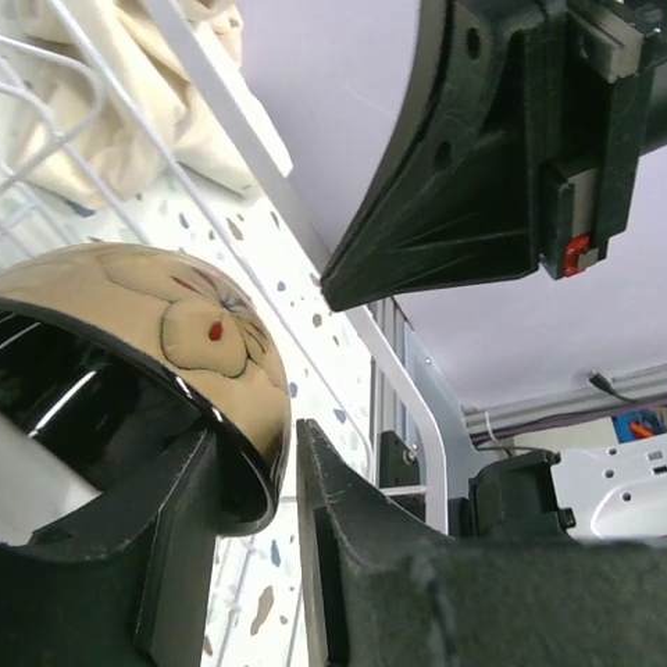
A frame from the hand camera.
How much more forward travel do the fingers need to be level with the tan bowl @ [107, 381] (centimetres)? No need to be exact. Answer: 4
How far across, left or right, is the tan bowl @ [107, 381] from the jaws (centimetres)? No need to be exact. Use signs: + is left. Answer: 6
